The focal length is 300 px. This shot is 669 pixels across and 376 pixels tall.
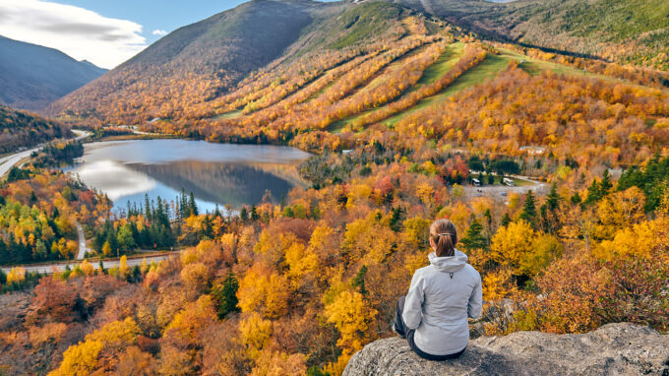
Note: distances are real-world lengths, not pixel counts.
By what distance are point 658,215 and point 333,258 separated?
3457 cm

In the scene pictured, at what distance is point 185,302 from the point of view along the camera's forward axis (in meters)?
43.6

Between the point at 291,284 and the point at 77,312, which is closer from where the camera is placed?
the point at 291,284

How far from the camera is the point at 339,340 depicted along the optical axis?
2650cm

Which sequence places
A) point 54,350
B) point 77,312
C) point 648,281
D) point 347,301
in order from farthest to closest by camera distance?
point 77,312 > point 54,350 > point 347,301 > point 648,281

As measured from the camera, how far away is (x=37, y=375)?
1458 inches

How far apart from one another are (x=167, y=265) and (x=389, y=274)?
45.6 m

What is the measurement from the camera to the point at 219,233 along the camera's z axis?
73375 millimetres

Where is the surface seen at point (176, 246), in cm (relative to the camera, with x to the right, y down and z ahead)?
(-3873, 1436, 7444)

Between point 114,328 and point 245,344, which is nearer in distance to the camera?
point 245,344

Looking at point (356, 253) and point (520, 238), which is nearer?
point (520, 238)

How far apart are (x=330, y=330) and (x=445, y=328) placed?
1115 inches

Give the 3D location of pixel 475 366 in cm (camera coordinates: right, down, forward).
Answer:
(247, 312, 531)

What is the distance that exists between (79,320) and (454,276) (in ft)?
210

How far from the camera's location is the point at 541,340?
271 inches

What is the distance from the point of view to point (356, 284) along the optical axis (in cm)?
2878

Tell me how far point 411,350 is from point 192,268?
51.2 meters

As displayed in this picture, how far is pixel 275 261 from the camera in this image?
1777 inches

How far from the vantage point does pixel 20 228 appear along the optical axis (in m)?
70.0

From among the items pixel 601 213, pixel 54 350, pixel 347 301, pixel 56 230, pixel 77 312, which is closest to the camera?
pixel 347 301

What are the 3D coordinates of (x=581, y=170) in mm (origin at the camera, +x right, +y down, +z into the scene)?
(57676, -4013, 70750)

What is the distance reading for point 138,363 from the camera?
111 feet

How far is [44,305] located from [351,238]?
48.7 m
